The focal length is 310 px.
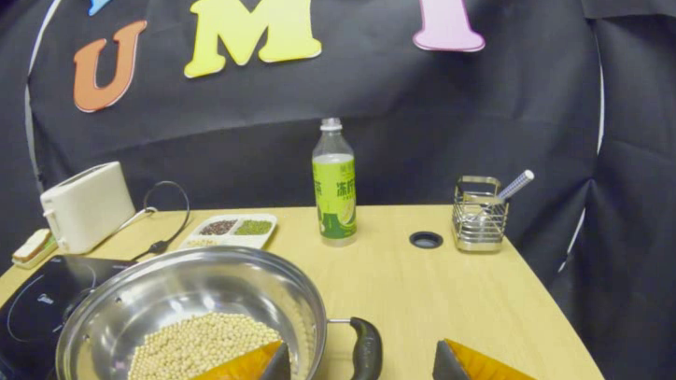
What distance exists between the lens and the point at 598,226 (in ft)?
1.901

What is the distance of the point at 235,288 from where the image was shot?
0.301 meters

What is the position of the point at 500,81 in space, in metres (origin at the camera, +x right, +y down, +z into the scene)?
(0.382, -0.316, 0.611)

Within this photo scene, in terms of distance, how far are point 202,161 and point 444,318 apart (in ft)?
2.259

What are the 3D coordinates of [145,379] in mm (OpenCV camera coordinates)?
(-192, 190, 185)

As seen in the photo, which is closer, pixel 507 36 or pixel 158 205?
pixel 507 36

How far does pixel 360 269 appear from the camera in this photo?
0.396 metres

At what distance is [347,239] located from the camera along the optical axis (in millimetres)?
464

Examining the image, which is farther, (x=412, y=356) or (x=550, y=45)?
(x=550, y=45)

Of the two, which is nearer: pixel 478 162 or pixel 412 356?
pixel 412 356

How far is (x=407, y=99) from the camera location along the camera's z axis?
659mm

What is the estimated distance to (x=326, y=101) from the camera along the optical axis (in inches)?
26.64

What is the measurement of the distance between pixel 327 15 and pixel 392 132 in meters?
0.378

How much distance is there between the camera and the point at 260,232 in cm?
50.3

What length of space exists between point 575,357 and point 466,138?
23.20 inches

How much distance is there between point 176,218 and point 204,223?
0.403 feet

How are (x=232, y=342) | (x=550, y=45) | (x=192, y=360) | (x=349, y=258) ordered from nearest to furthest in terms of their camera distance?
(x=192, y=360) → (x=232, y=342) → (x=349, y=258) → (x=550, y=45)

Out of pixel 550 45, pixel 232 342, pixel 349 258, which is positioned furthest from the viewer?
pixel 550 45

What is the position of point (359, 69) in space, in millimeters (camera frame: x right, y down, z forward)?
(45, -322, 650)

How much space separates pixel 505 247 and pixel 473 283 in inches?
4.75

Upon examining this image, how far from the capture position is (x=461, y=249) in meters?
0.417

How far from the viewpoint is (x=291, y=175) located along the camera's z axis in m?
0.726

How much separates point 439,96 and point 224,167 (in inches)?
21.85
